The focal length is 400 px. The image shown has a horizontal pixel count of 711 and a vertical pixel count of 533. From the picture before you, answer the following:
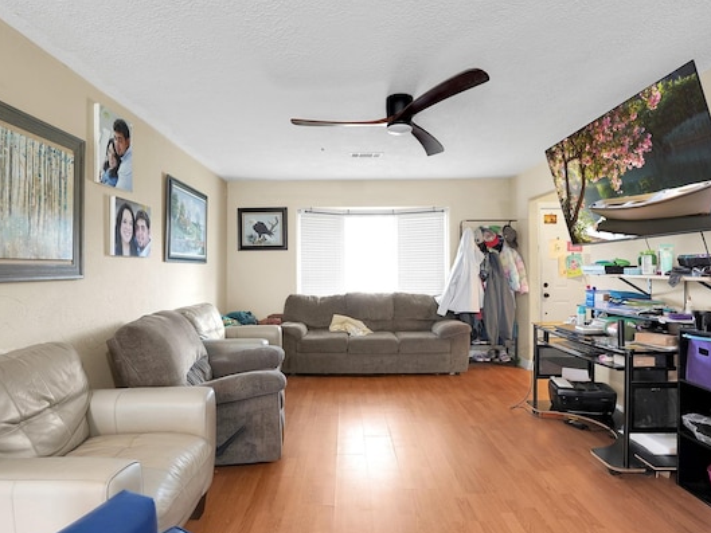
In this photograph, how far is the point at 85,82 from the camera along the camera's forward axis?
95.2 inches

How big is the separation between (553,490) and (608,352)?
1.00m

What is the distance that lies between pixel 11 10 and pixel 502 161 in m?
4.35

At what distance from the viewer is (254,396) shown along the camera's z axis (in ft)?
8.05

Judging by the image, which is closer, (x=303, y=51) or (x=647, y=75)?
(x=303, y=51)

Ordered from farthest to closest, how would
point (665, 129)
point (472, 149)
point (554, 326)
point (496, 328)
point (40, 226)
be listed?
point (496, 328) → point (472, 149) → point (554, 326) → point (665, 129) → point (40, 226)

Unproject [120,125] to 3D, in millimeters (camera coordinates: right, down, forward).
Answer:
(-1659, -993, 2756)

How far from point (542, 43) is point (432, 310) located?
357 centimetres

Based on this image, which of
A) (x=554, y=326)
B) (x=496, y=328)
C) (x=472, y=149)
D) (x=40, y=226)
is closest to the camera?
(x=40, y=226)

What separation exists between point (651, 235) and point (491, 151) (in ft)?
6.23

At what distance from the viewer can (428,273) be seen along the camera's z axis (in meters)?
5.72

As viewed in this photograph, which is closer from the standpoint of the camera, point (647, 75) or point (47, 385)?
point (47, 385)

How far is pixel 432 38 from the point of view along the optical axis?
6.92 feet

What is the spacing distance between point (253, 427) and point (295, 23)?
228 cm

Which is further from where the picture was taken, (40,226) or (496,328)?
(496,328)

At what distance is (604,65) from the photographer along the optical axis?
248 centimetres

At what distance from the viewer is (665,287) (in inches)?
116

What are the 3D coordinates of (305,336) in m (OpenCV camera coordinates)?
(-0.61, 0.84, 4.83)

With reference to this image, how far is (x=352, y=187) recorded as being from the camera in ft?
18.4

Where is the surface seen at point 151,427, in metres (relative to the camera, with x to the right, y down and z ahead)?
(-1.03, 0.81, 1.96)

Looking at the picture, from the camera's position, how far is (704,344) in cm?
228

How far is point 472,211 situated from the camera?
5.64 m

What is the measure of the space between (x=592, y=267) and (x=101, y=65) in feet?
12.2
